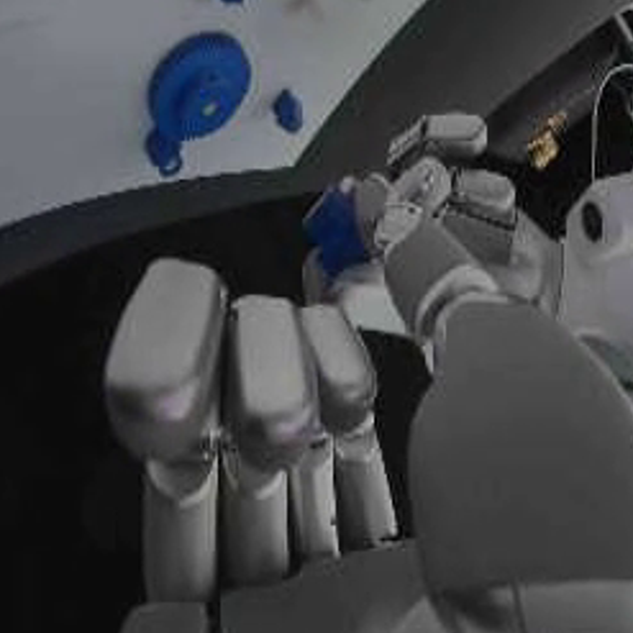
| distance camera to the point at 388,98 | 0.338 m |
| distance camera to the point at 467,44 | 0.308 m |
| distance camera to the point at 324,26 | 0.200 m |
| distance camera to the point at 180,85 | 0.166 m |
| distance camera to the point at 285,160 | 0.327 m |
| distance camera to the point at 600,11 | 0.324 m |
